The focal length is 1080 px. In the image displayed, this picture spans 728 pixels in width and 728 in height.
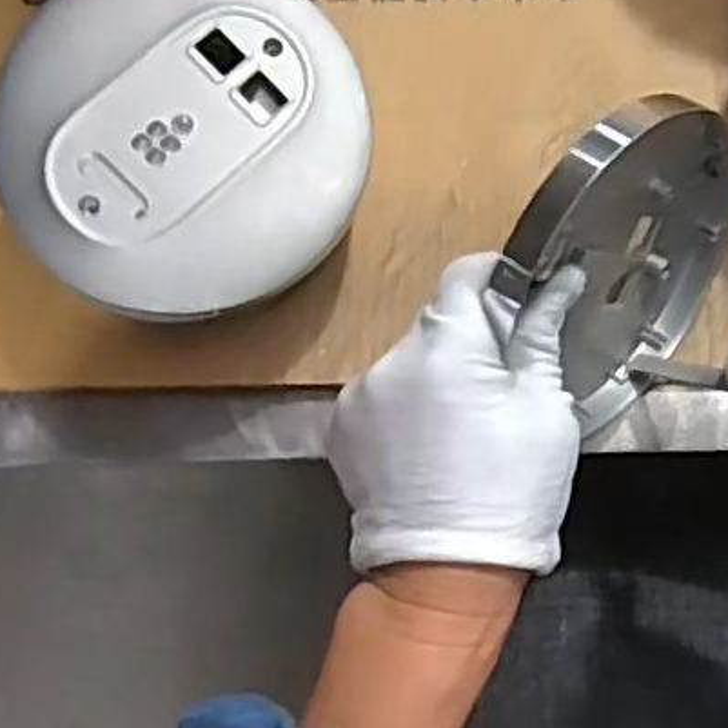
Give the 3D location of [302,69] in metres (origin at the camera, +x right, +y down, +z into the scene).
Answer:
(-0.023, -0.111, 0.404)

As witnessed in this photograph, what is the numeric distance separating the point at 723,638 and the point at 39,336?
330 mm

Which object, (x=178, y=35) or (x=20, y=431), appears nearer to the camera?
(x=178, y=35)

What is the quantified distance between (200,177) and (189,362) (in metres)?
0.090

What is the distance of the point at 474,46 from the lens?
0.466m

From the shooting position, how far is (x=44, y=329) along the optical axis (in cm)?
47.8

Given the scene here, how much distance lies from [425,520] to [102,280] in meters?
0.147

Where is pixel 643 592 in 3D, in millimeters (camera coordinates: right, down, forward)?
(132, 106, 508)

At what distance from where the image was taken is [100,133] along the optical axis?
401 millimetres

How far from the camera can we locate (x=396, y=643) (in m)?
0.346

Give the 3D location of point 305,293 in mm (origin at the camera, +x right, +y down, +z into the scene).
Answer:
(-23, -31, 463)

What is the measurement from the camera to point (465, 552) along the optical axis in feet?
1.107

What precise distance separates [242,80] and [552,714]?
28.6 centimetres

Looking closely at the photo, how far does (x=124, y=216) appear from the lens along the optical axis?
0.401 m

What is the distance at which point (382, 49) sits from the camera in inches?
18.41

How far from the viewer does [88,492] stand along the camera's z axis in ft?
4.093

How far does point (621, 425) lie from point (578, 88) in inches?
5.82

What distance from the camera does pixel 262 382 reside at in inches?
18.25

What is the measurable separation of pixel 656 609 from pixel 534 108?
0.238m
